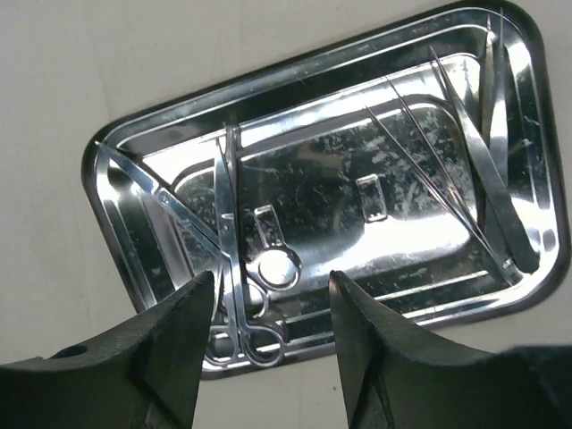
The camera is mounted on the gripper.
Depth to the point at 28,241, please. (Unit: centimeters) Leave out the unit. 21.6
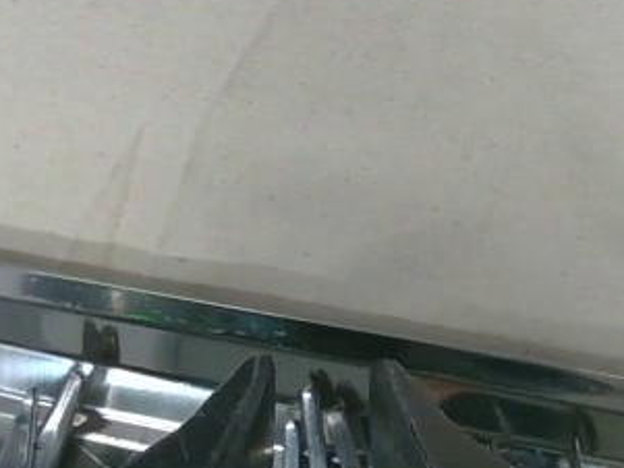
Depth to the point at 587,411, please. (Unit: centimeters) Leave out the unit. 15.0
